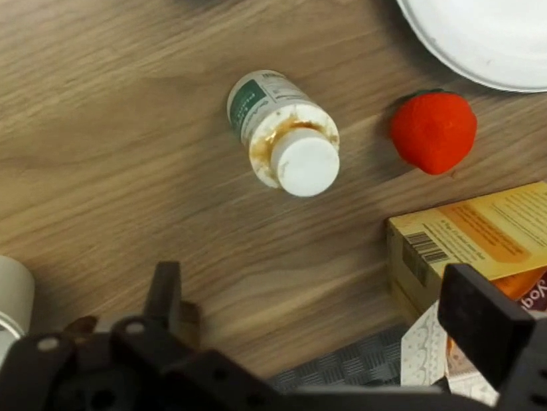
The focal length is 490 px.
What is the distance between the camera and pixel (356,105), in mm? 299mm.
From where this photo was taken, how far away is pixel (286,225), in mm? 326mm.
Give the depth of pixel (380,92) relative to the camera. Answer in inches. 11.8in.
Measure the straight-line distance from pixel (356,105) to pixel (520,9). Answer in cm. 10.3cm.
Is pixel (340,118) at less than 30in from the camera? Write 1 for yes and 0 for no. 1
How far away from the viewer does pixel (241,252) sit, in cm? 32.7cm.
